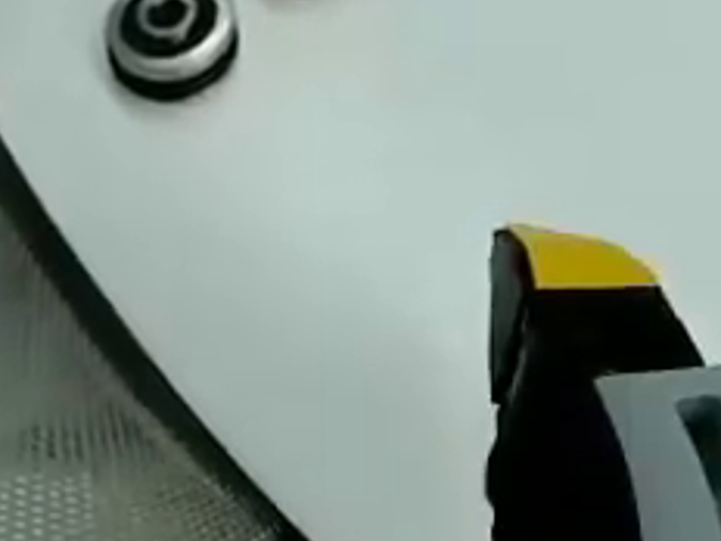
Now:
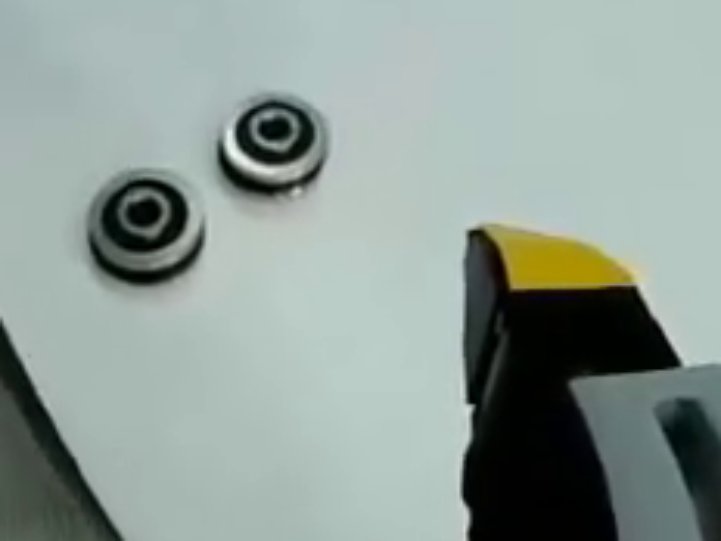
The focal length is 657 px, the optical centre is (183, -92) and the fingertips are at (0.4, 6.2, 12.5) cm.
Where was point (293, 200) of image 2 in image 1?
out of view
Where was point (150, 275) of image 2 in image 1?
[178, 87]
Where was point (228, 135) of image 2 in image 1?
out of view
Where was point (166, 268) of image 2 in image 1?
[195, 77]
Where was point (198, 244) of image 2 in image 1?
[230, 44]
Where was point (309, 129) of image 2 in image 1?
out of view
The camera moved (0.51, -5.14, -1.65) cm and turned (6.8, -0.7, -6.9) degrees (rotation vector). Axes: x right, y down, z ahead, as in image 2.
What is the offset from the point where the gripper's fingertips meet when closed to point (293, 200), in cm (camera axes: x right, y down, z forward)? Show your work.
Same point in image 1: out of view, so can't triangulate
Depth by eye ≈ 23.7 cm
Right of the camera ≈ 4.3 cm
Down from the camera ≈ 11.4 cm
Offset = (right, down, depth) − fingertips = (4.3, 11.4, 23.7) − (0.4, 6.2, 12.5) = (3.9, 5.2, 11.2) cm
Would the fingertips close on that exact spot? no
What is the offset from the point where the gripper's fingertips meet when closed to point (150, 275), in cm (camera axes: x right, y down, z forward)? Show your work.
Same point in image 1: (178, 87)
Lens distortion: too large to triangulate
Depth by eye ≈ 20.6 cm
Right of the camera ≈ -1.2 cm
Down from the camera ≈ 12.9 cm
Offset = (right, down, depth) − fingertips = (-1.2, 12.9, 20.6) − (0.4, 6.2, 12.5) = (-1.6, 6.7, 8.1) cm
Would the fingertips close on that exact spot? no
